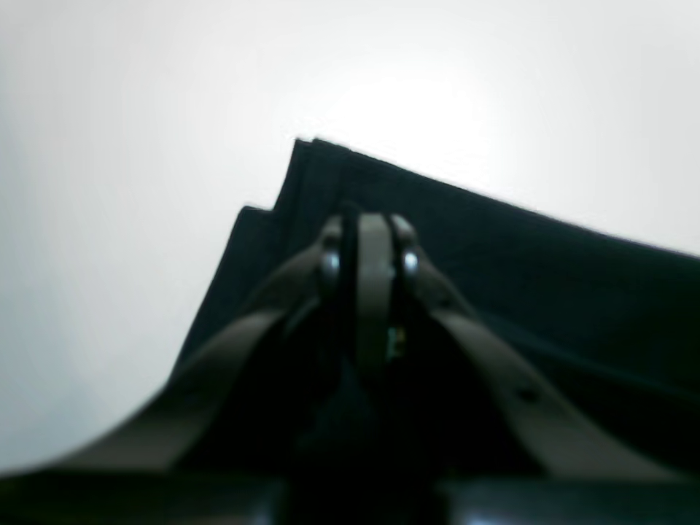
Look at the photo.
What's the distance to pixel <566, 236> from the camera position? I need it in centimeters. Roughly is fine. 18cm
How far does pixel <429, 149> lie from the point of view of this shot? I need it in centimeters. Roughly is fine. 19cm
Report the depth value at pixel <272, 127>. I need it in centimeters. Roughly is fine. 19cm
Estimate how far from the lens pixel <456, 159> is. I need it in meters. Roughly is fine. 0.19m
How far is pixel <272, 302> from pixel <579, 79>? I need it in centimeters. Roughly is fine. 20cm
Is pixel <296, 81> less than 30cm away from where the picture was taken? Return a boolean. True
